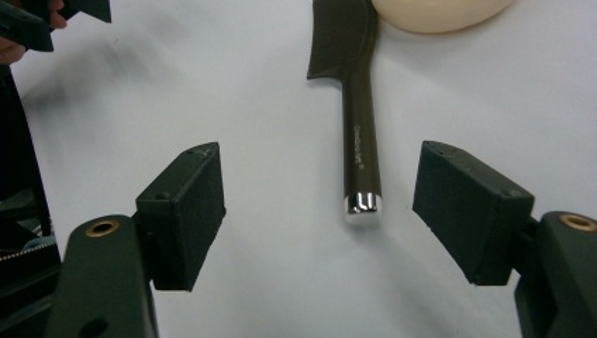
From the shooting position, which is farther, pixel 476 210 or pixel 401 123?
pixel 401 123

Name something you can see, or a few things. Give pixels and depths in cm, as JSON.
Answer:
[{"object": "dark plastic comb", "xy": [362, 141], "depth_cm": 16.3}]

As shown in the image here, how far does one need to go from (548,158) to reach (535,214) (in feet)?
0.103

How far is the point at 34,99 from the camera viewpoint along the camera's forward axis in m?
0.362

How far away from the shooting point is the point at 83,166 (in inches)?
10.45

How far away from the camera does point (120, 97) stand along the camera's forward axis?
0.986ft

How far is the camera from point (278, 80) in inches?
9.37

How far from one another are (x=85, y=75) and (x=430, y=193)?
397 millimetres

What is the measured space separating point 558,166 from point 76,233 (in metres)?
0.191

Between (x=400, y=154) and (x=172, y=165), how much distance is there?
0.129 metres

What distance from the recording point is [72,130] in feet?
0.989

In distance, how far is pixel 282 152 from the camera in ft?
0.663

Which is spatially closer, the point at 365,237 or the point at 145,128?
the point at 365,237

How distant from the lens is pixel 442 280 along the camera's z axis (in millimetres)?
137

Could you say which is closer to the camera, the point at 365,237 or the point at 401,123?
the point at 365,237

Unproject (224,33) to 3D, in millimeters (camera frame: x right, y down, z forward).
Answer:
(-71, -132, 297)

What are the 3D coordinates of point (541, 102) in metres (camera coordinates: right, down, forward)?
(0.131, -0.036, 0.164)

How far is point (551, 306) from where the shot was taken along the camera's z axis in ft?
0.202
